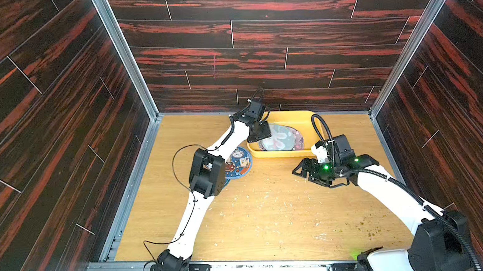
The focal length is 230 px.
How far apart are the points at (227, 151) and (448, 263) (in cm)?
54.1
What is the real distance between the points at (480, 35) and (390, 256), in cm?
67.4
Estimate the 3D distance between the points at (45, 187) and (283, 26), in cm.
90.6
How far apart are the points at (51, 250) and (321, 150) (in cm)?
84.7
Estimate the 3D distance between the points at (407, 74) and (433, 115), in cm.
26.5
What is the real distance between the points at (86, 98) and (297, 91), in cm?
85.9
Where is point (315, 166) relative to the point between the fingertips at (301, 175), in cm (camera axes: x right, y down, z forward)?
2.6, -4.7, -9.2
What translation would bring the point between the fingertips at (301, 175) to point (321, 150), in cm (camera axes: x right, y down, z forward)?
5.8, -9.8, -5.3
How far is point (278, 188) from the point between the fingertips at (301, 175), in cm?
14.8
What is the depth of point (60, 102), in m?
0.658
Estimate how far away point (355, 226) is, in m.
0.856
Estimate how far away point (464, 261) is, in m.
0.428
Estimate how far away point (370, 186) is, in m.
0.559
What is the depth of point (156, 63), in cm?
100.6
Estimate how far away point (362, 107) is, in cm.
123.2
